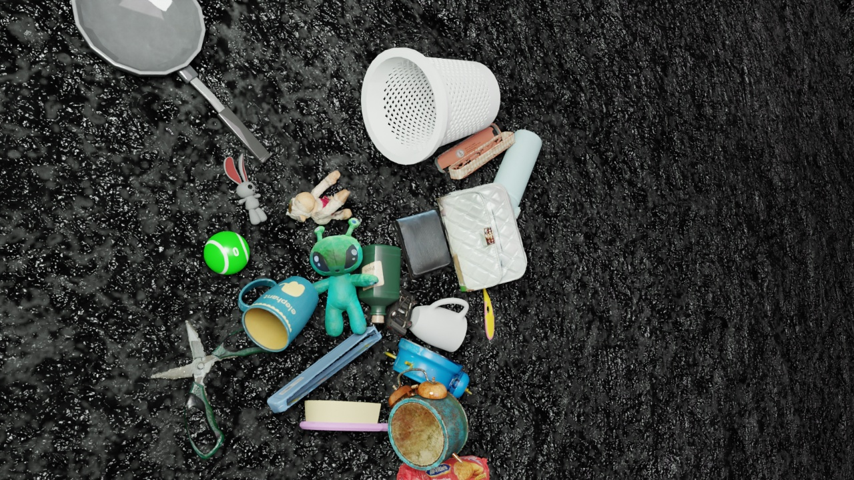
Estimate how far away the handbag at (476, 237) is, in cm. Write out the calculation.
Opposite edges: (471, 188), (497, 285)
Real span across the line of sight ≈ 19.1 cm
Span in pixels = √((497 - 471)² + (285 - 188)²) = 100 px
Focal length ≈ 610 px
Depth = focal length · real span / span in pixels = 610 · 19.1 / 100 = 116.5 cm
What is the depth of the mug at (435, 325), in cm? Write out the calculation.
Opposite edges: (409, 327), (467, 327)
Real span across the line of sight ≈ 10.3 cm
Span in pixels = 467 - 409 = 58 px
Depth = focal length · real span / span in pixels = 610 · 10.3 / 58 = 108.3 cm
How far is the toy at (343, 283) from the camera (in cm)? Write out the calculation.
Opposite edges: (323, 226), (352, 331)
Real span across the line of sight ≈ 17.9 cm
Span in pixels = √((352 - 323)² + (331 - 226)²) = 109 px
Depth = focal length · real span / span in pixels = 610 · 17.9 / 109 = 100.2 cm
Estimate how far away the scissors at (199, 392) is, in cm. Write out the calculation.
Opposite edges: (254, 346), (203, 459)
Real span across the line of sight ≈ 18.5 cm
Span in pixels = √((254 - 203)² + (459 - 346)²) = 124 px
Depth = focal length · real span / span in pixels = 610 · 18.5 / 124 = 91.0 cm
